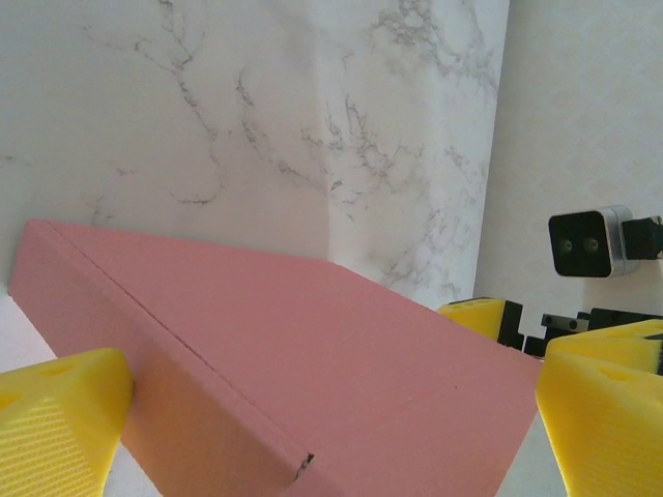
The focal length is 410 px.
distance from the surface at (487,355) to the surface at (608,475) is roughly 12 cm
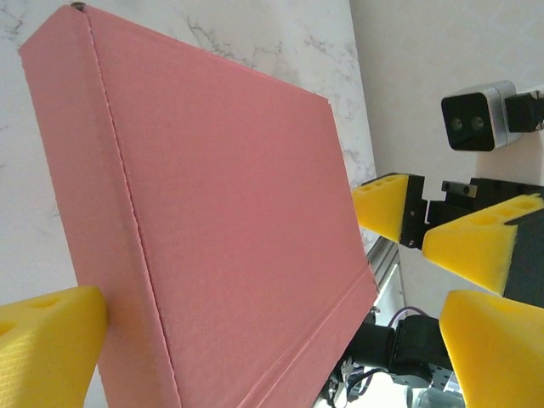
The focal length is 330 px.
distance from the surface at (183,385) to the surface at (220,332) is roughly 2 cm
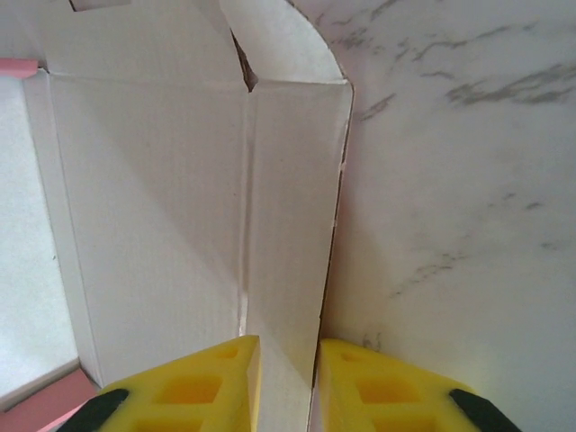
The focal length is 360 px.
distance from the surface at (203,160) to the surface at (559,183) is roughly 8 cm
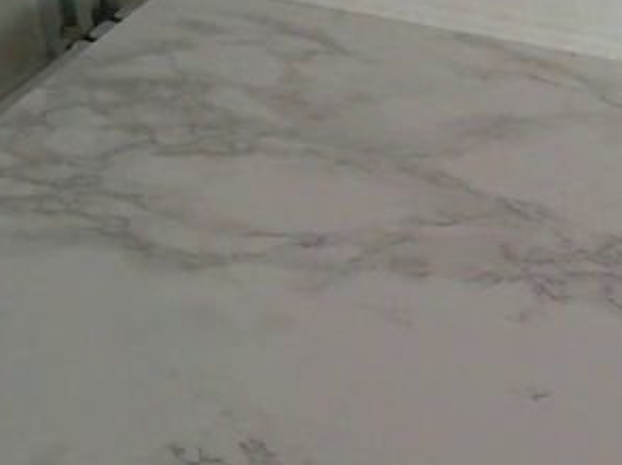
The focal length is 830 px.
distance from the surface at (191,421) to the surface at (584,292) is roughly 15 cm
